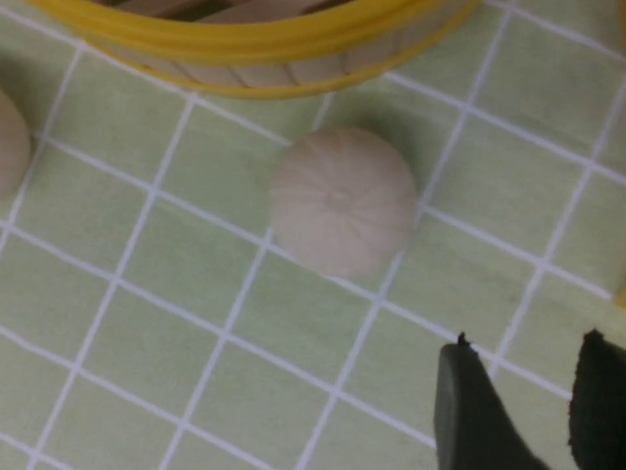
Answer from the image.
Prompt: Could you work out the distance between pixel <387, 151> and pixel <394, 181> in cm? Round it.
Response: 1 centimetre

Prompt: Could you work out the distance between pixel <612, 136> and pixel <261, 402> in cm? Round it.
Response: 16 centimetres

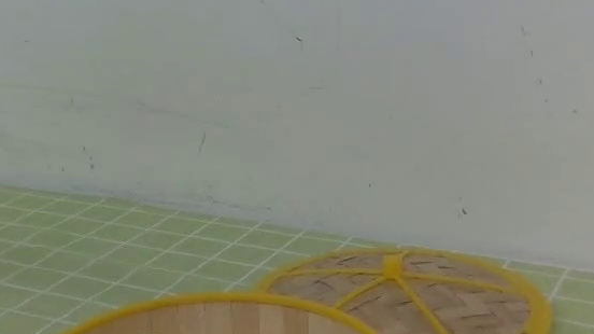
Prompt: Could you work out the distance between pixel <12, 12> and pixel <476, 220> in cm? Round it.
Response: 51 centimetres

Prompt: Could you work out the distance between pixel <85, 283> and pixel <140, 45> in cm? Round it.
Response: 25 centimetres

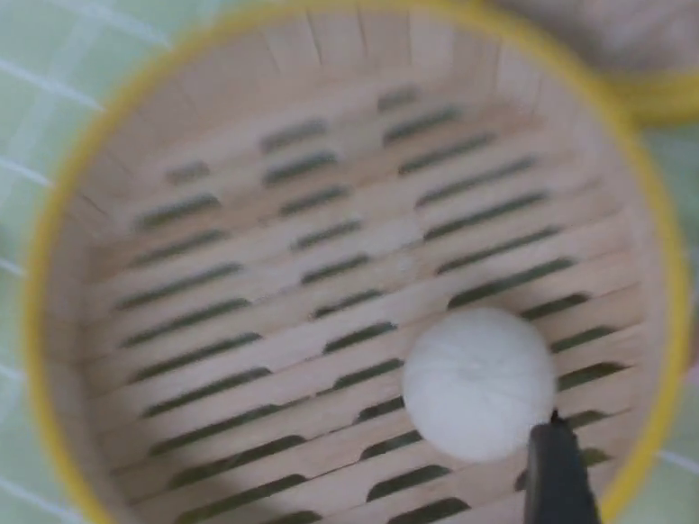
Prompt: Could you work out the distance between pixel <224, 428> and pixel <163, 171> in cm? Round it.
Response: 11 centimetres

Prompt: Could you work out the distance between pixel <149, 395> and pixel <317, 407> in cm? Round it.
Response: 6 centimetres

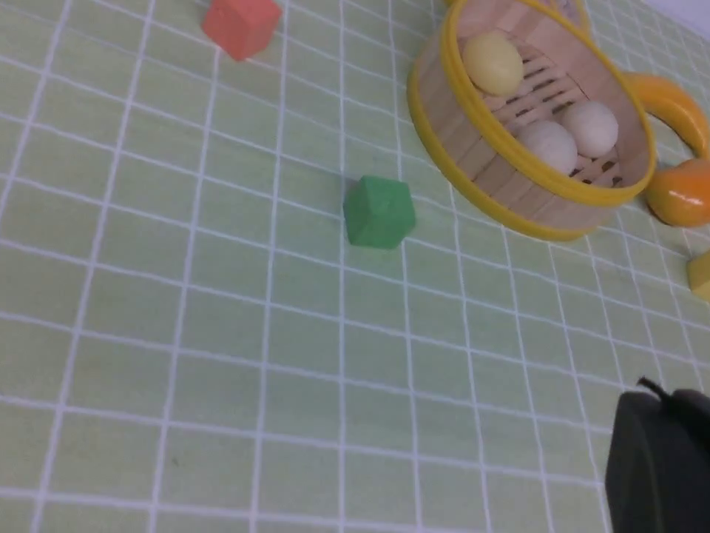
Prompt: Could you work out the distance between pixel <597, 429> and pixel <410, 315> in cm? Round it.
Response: 16 centimetres

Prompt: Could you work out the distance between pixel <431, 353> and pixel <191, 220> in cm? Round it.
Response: 17 centimetres

